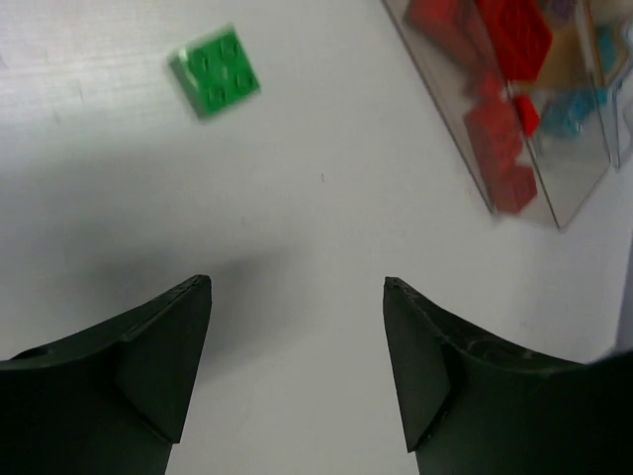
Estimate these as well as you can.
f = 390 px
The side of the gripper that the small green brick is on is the left.
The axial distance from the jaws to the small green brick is 0.094 meters.
